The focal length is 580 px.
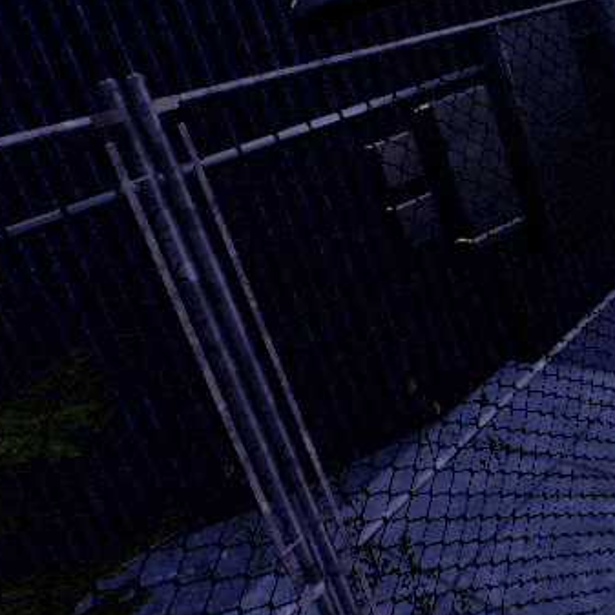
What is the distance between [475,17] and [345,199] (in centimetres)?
224

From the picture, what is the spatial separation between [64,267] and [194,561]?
8.52 feet

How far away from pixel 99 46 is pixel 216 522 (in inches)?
160

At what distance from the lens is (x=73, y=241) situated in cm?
474

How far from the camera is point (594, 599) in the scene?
3.10 metres

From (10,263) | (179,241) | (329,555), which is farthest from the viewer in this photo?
(10,263)

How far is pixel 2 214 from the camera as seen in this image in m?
4.65

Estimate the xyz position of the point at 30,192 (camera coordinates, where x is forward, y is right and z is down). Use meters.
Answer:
(4.62, -2.12, -0.92)

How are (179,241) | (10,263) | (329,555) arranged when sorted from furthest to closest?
(10,263) → (329,555) → (179,241)

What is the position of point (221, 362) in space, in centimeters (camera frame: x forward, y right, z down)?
(179, -25, 15)

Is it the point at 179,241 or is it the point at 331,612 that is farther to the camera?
the point at 331,612

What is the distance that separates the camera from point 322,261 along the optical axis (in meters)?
5.05

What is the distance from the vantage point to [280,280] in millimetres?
5012

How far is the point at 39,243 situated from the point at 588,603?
442 cm

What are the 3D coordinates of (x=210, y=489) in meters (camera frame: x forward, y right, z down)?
(5.36, -0.82, 1.55)

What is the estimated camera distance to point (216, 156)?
4.69 metres

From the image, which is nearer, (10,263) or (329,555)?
(329,555)

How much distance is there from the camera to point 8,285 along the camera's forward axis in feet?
15.7

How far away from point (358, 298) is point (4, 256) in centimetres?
287

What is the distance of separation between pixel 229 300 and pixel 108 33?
352 cm

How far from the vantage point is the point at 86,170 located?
460 centimetres

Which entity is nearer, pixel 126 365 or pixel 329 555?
pixel 329 555

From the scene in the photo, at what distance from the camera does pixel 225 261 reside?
4.88 meters
